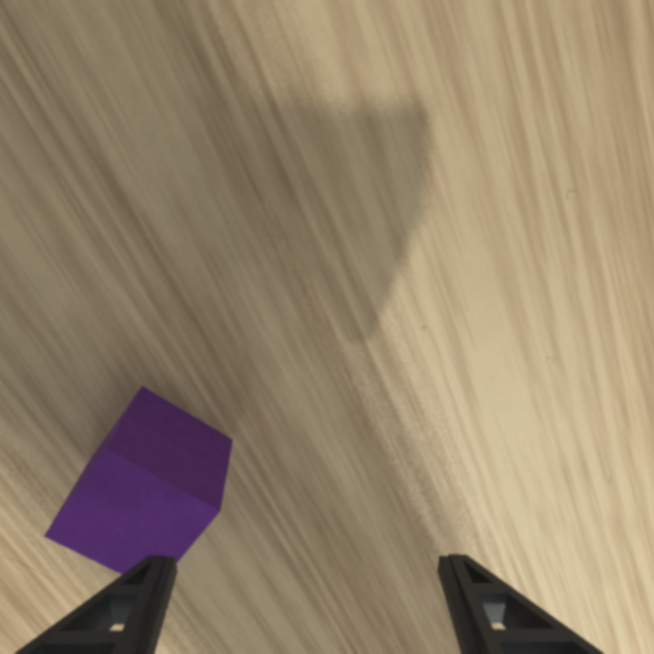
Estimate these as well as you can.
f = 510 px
Prompt: Break down the path from the hand to the cube seen at 146,487 into its three gripper-frame parts. A rough figure will do.
Response: left: 4cm, up: 1cm, forward: 1cm

Prompt: In image terms, is the surface at 160,96 left of the end effector?
Response: yes

Prompt: Must the end effector translate rightward to align with the surface at 259,611?
Response: no

Prompt: What's the remaining forward stroke to the surface at 160,96? A rough figure will do.
Response: 5cm

Prompt: How far into the scene is the surface at 259,611, counting from the camera? A rough figure will do.
Response: 19cm

